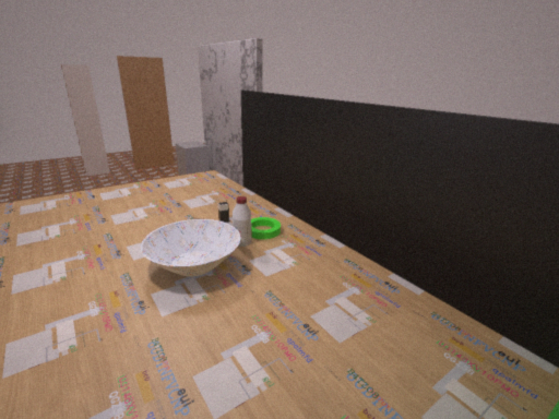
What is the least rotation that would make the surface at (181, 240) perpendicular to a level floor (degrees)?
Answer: around 44 degrees
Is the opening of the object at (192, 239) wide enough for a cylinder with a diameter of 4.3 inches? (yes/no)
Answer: yes
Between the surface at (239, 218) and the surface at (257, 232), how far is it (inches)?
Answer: around 3.8 inches
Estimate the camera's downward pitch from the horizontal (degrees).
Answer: around 23 degrees
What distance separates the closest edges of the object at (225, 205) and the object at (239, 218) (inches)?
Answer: around 4.8 inches
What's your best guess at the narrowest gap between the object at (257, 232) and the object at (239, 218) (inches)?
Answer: around 0.5 inches
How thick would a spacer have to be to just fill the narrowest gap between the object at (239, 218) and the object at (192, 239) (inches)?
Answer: around 0.8 inches
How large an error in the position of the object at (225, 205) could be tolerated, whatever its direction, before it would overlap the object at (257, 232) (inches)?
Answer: around 3.0 inches
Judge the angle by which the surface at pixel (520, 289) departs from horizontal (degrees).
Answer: around 90 degrees
